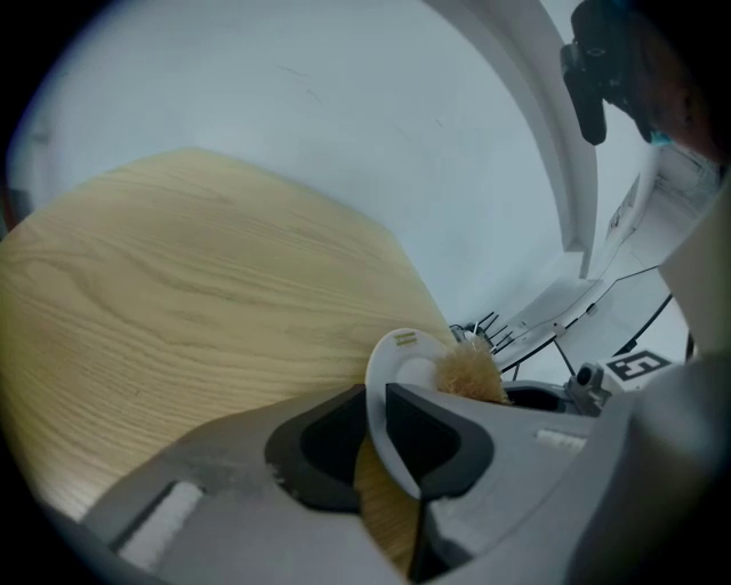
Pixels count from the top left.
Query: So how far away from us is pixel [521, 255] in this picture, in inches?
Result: Pixel [521, 255] sits about 26.4 inches away.
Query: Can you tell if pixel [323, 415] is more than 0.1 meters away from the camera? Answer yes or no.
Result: no
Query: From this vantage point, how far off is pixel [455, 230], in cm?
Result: I'd say 53.7 centimeters.
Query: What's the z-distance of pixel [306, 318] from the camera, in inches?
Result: Close to 5.2 inches.
